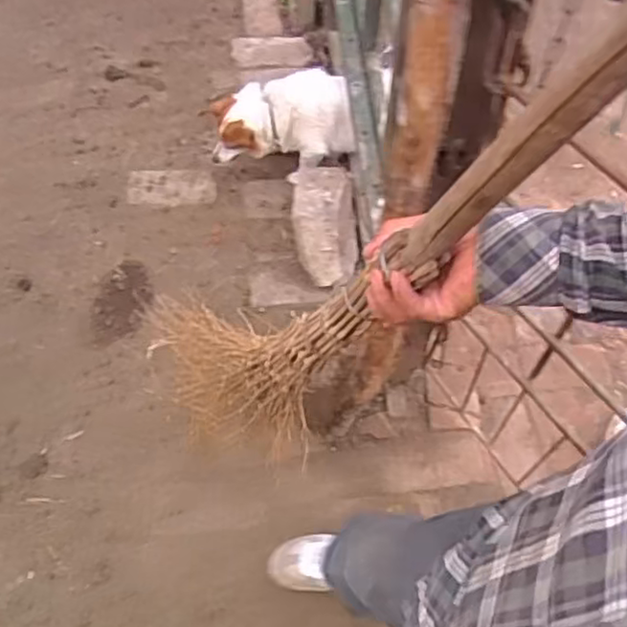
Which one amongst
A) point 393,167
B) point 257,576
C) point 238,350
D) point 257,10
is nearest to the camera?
point 393,167

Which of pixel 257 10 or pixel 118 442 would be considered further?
pixel 257 10

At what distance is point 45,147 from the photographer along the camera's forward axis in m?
1.90

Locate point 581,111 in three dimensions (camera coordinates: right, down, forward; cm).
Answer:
(13.0, -9.8, 32.2)

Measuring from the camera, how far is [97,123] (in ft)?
6.50

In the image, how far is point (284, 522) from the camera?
140.4cm

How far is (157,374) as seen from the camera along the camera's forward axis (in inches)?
58.53

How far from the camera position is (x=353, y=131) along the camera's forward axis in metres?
1.74

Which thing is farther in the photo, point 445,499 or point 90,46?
point 90,46

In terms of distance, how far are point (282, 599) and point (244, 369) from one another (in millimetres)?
536

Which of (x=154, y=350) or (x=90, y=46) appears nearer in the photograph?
(x=154, y=350)

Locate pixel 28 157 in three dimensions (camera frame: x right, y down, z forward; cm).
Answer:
(-80.3, -43.9, 187.2)

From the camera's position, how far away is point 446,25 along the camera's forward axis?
0.62 metres

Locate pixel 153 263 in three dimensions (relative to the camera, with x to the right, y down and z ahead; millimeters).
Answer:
(-416, -129, 1728)

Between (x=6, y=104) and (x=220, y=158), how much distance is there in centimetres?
73.3

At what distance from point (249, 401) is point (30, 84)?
143.3 cm

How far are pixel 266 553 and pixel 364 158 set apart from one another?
2.987ft

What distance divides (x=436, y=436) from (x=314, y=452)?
0.940 feet

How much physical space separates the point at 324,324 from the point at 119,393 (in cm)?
91.3

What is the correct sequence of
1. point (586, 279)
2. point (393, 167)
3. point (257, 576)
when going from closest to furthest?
1. point (586, 279)
2. point (393, 167)
3. point (257, 576)

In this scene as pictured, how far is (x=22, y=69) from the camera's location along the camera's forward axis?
204.7cm

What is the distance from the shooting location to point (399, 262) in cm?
53.4

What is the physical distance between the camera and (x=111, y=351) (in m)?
1.58
